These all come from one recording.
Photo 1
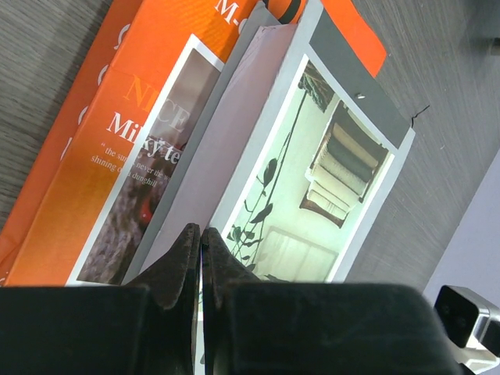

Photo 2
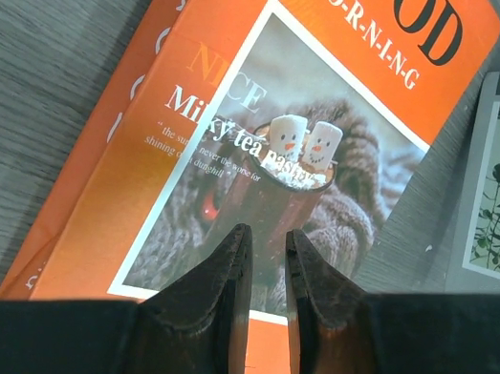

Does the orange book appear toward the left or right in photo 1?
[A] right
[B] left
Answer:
[B] left
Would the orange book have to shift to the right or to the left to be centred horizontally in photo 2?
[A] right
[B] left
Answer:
[B] left
